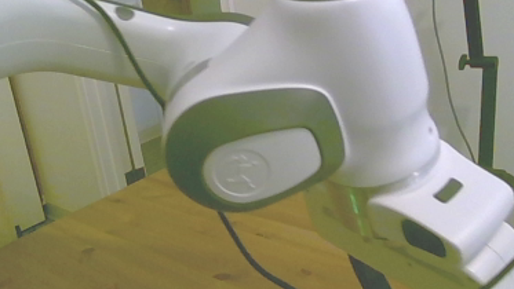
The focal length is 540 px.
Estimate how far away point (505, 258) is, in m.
0.34
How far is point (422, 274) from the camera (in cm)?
39.3
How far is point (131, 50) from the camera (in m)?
0.41
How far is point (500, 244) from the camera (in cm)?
33.9
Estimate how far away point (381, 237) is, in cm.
38.8
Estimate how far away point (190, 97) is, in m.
0.32
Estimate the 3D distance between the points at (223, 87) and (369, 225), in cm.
14.2
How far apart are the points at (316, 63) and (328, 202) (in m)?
0.18
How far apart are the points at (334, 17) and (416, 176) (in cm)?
12.2
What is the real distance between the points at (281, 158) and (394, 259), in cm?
16.0
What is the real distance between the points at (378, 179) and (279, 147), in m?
0.08
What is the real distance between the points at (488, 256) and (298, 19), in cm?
18.8
